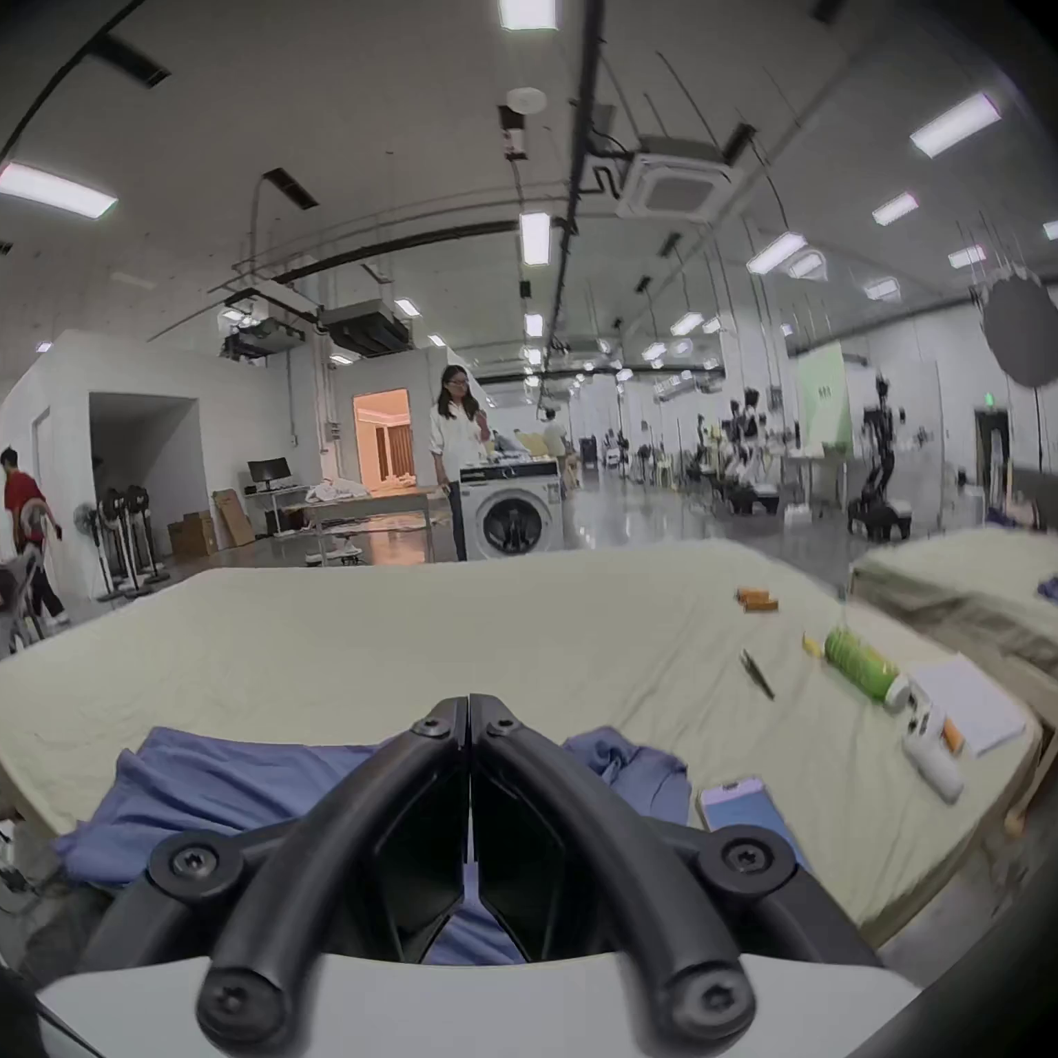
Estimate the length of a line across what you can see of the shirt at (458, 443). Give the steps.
Actual size ≈ 38.5 cm
Endpoints: (430, 443), (482, 443)
Size in pixels = 482 − 430 = 52 px
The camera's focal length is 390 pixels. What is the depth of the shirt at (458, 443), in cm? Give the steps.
Distance from the camera = focal length × actual size ÷ size in pixels = 390 × 38.5 ÷ 52 = 288.8 cm
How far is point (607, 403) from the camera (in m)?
8.05
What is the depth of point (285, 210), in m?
4.40
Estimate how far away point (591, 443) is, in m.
8.21
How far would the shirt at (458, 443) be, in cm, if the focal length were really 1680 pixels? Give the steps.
Distance from the camera = focal length × actual size ÷ size in pixels = 1680 × 38.5 ÷ 52 = 1243.8 cm
